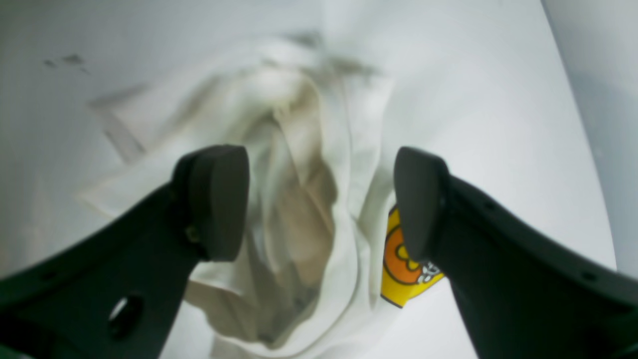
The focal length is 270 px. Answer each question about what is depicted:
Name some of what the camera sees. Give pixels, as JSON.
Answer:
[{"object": "T-shirt", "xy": [298, 200]}]

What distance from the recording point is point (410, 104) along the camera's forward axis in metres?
0.251

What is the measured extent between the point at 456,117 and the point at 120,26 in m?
0.292

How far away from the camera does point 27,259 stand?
0.186 metres

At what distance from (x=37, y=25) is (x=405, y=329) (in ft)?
1.264

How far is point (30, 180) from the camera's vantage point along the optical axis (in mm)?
188

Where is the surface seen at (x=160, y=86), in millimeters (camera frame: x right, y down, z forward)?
(-121, -71, 208)

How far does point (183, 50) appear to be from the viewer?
211mm

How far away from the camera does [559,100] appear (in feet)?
0.947

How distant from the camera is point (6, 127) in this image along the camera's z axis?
18.5 centimetres

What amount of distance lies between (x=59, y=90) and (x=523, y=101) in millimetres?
403

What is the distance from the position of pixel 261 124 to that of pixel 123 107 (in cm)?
10.4

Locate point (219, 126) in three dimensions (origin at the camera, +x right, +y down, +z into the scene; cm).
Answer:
(-7.7, -4.1, 20.8)

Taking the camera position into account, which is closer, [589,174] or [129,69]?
[129,69]

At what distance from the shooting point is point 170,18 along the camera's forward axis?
210 mm

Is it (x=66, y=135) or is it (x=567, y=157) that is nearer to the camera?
(x=66, y=135)

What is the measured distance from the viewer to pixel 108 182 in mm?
198
